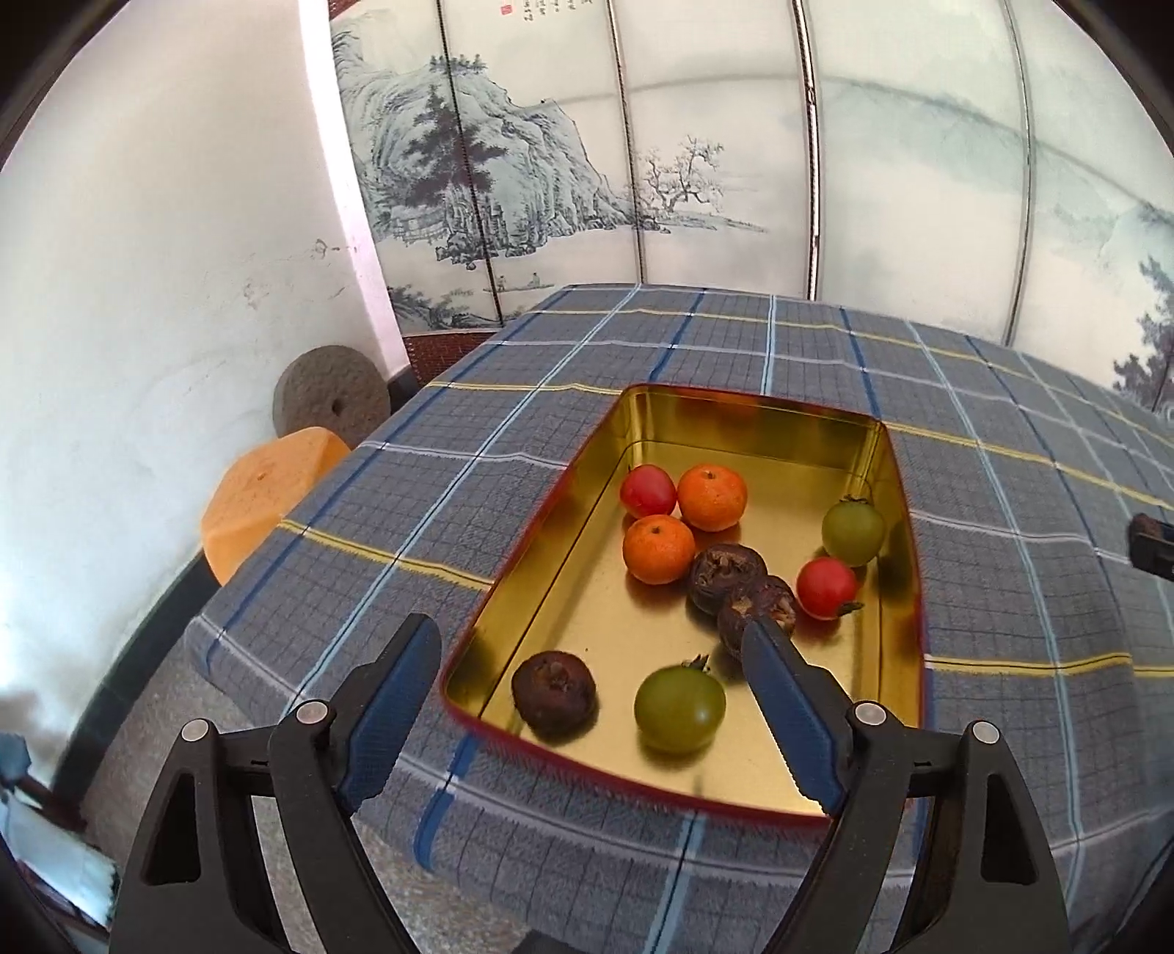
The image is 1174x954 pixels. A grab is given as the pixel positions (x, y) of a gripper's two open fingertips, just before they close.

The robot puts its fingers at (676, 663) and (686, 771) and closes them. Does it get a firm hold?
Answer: Yes

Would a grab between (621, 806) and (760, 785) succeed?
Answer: No

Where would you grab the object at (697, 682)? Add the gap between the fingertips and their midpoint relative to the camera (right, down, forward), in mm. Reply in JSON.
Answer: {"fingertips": [[610, 706], [747, 721]], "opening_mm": 59, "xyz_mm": [38, 91, 172]}

